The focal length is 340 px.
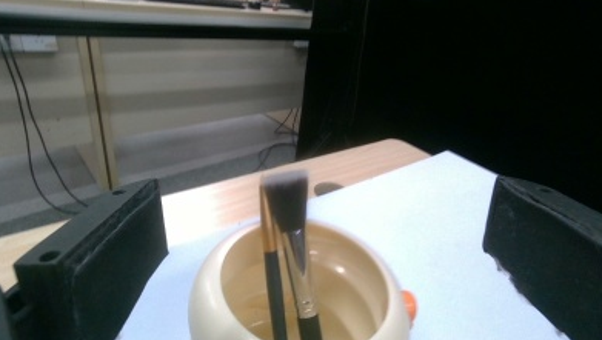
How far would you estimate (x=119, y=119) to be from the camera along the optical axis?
4.157ft

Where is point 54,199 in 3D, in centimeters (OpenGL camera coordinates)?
(-94.2, -11.2, -124.0)

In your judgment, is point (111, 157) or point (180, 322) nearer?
point (180, 322)

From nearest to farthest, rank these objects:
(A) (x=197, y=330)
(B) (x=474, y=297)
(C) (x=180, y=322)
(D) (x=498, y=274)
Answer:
(A) (x=197, y=330)
(C) (x=180, y=322)
(B) (x=474, y=297)
(D) (x=498, y=274)

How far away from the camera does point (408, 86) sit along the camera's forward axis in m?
1.32

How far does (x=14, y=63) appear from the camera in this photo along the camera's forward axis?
95.7 cm

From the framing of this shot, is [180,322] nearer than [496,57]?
Yes

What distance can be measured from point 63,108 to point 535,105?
59.01 inches

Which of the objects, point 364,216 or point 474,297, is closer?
point 474,297

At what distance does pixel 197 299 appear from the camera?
0.456ft

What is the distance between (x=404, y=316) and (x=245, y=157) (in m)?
1.77

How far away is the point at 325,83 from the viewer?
1.37m

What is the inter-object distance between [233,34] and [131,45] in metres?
0.45

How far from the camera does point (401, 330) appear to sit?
14.3 centimetres

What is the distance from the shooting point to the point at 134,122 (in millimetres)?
1310

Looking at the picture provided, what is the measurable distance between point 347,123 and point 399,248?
49.15 inches

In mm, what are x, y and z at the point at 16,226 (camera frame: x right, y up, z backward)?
(-992, -198, -1125)

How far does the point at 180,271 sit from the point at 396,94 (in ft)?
4.18

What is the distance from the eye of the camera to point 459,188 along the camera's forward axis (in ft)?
1.51

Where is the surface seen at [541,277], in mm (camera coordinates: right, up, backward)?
(54, -24, -76)

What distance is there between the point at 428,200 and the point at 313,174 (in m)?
0.15

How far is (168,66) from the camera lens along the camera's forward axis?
1298 mm

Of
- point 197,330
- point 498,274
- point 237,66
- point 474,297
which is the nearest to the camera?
point 197,330
